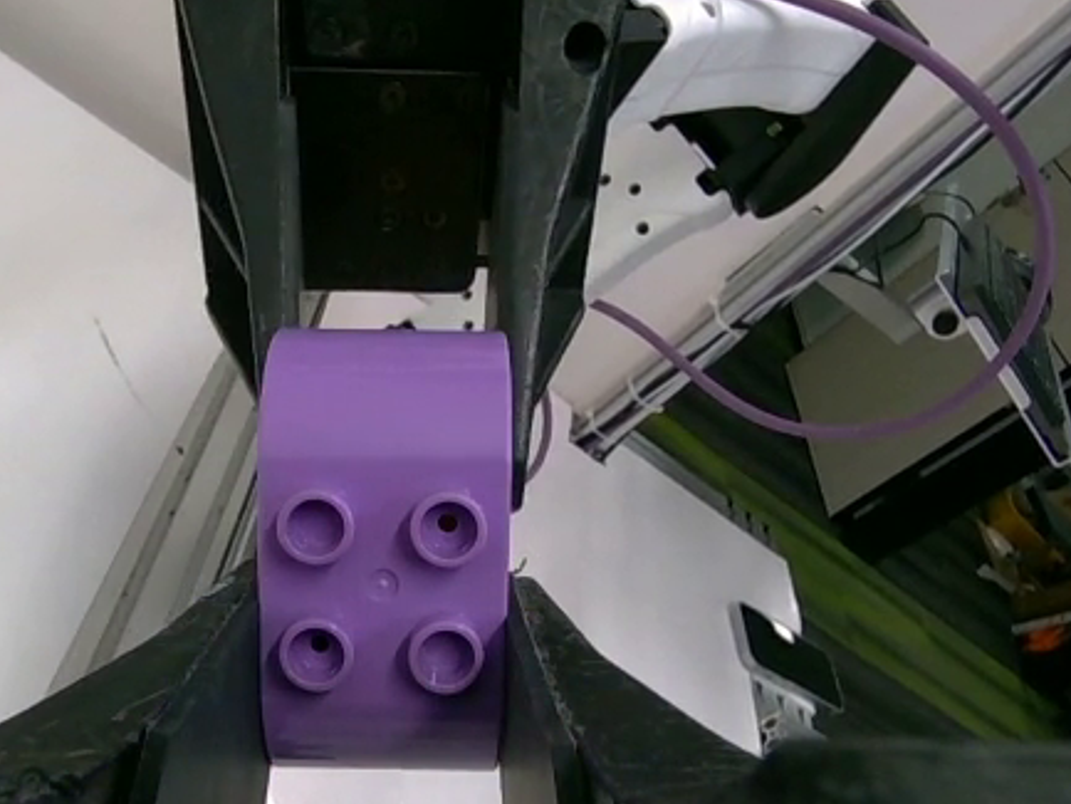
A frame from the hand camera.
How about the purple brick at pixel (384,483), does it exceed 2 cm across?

Yep.

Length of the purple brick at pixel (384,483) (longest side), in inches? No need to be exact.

~2 in.

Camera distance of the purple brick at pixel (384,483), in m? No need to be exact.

~0.12 m.

